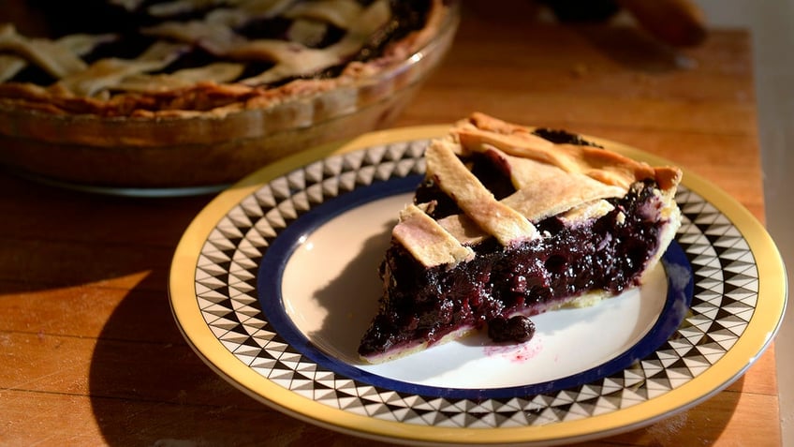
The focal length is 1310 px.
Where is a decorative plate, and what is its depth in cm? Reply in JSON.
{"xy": [329, 290], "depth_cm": 47.3}
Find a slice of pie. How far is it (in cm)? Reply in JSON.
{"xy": [516, 234], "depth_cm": 44.6}
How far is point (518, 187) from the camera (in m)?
0.467
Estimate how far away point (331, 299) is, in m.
0.469
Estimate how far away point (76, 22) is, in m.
0.601
